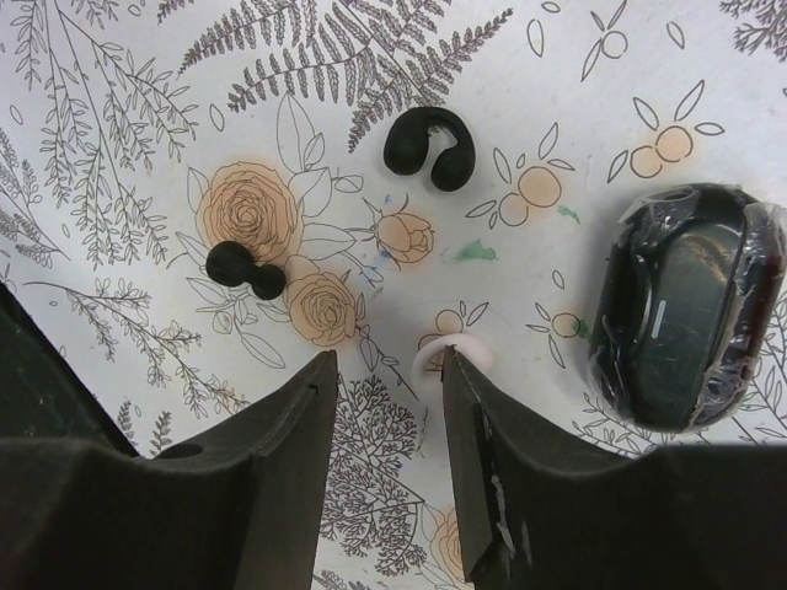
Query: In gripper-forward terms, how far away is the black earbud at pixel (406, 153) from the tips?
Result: About 4.1 centimeters.
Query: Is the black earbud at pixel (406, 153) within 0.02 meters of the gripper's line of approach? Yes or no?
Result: No.
